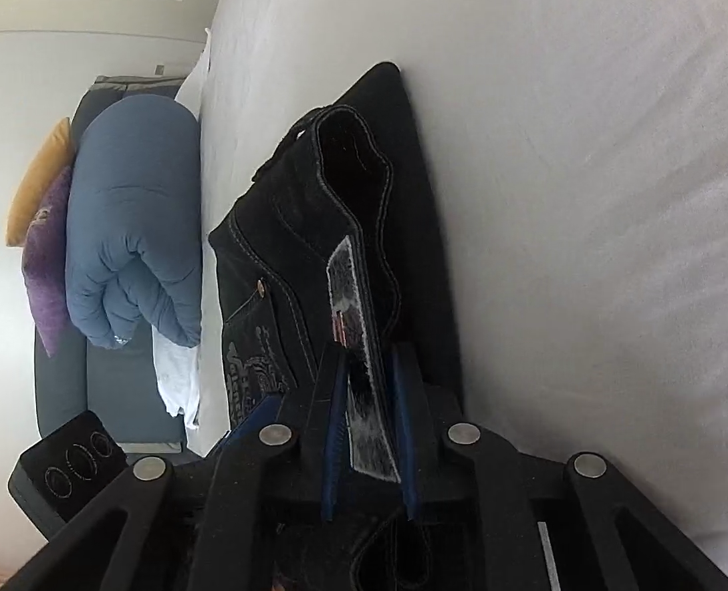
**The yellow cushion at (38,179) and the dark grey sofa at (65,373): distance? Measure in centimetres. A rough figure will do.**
roughly 87 cm

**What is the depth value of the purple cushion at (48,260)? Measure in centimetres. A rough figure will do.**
roughly 85 cm

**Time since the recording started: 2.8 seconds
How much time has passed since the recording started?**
2.8 seconds

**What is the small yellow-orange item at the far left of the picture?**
It looks like a cushion.

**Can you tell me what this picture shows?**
A black gripper reaches over a dark garment lying on a pale sheet, with a grey sofa holding cushions and a bulky blue bundle of bedding in the background.

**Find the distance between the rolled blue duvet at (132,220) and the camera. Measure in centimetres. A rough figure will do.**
roughly 80 cm

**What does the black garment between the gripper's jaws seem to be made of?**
It seems to be made of denim.

